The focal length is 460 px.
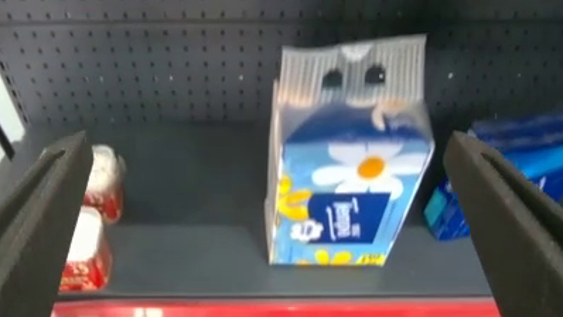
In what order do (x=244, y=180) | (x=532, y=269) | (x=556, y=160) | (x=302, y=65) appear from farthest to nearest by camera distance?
(x=244, y=180) → (x=556, y=160) → (x=302, y=65) → (x=532, y=269)

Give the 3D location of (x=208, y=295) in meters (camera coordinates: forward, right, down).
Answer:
(0.520, -0.083, 0.155)

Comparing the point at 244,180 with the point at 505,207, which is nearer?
the point at 505,207

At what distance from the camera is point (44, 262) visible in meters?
0.092

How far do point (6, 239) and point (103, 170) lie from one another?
468 millimetres

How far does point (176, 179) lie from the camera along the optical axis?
2.065ft

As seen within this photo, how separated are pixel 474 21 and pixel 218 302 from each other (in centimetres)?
47.2

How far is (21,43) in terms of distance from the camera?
58.7 cm

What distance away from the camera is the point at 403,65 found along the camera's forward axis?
43.1 centimetres

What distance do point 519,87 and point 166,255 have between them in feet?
1.799

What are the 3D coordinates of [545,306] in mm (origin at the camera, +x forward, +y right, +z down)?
(91, 49, 27)

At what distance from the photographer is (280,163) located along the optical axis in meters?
0.418

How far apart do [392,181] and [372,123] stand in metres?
0.063

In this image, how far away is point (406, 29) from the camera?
0.622 metres

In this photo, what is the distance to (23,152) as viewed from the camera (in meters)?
0.638

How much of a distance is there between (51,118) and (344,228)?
18.64 inches

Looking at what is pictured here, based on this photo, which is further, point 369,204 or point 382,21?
point 382,21

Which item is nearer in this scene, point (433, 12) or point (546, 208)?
point (546, 208)

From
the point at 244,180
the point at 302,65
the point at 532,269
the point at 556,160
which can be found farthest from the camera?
the point at 244,180

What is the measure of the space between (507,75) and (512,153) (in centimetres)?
23.5

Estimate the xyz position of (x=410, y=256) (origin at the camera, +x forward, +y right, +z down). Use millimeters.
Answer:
(579, 154, 119)

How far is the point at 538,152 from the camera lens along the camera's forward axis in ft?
1.666

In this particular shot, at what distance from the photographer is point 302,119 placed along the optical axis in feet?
1.386
